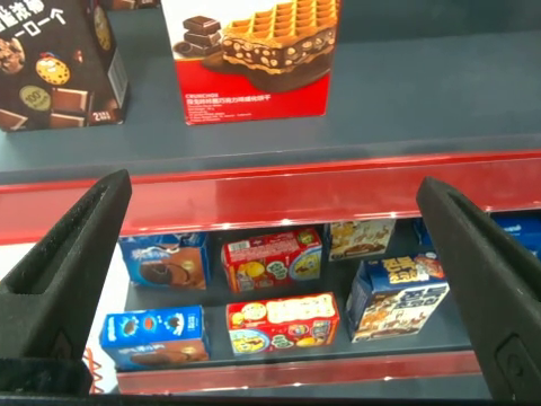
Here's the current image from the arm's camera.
Estimate the true distance between point (434, 285) and the red price rail located at (336, 197). Answer in inches.
Answer: 11 inches
From where the camera sits, does the red price rail located at (336, 197) lie nearer than point (434, 285)?
Answer: yes
From the camera, how far is point (135, 126)? Answer in inches.
Answer: 10 inches
I want to know how far point (106, 121) is from the camera. Answer in inches.
Answer: 10 inches
Based on this photo, what's the distance between point (106, 121) and point (268, 290)? Answer in inches.
Answer: 16 inches
Is point (271, 103) further back in the scene than point (268, 290)?
Answer: no
